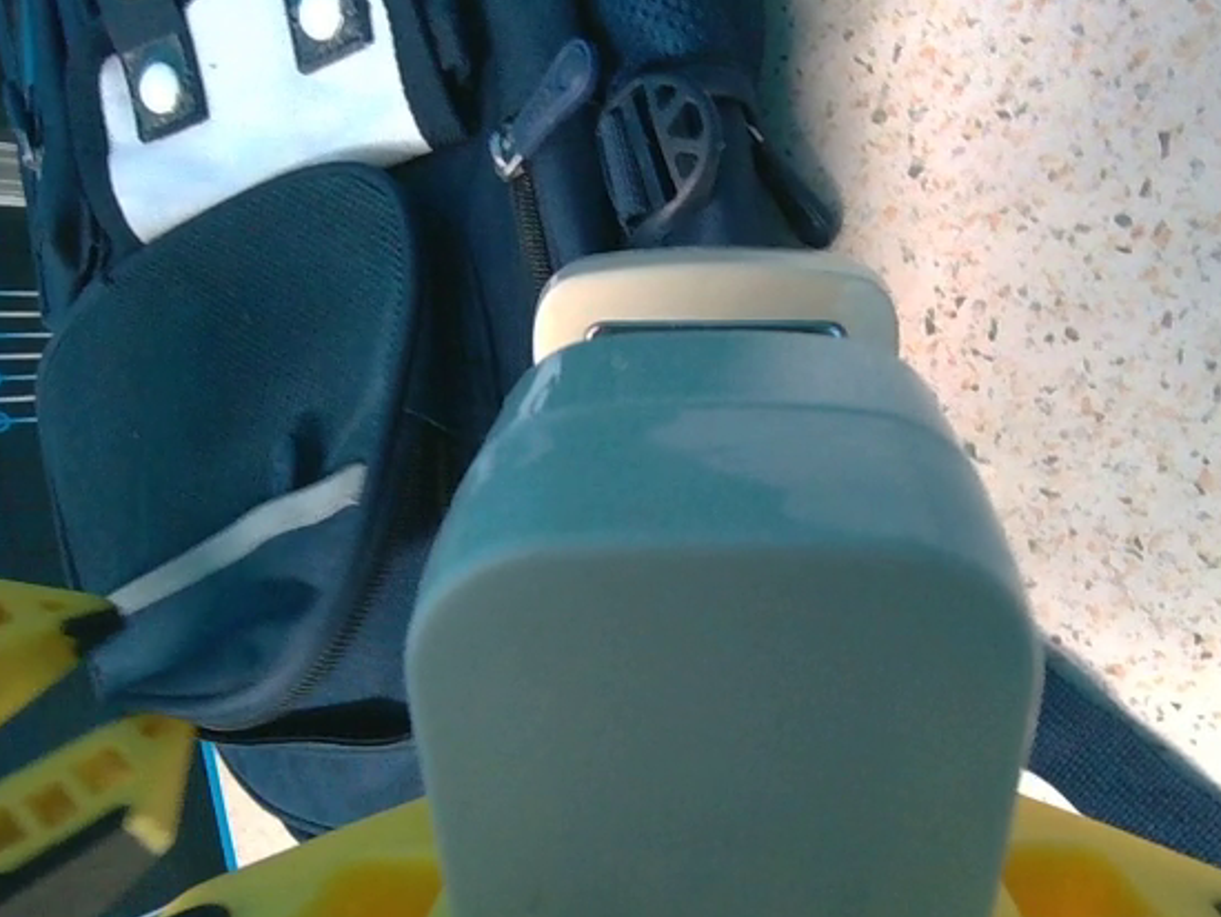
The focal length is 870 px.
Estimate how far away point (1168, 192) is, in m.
0.17
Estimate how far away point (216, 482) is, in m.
0.24
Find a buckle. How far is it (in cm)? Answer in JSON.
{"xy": [656, 154], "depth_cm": 18.7}
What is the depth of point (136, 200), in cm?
25.6
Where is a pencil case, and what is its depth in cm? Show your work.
Position in the image: (720, 676)
Edges: (409, 628), (1035, 628)
Apparent span = 1035 - 409 = 626 px
Physical span ≈ 3.6 cm
Distance = focal length * physical span / apparent span = 870 * 3.6 / 626 = 5.0 cm
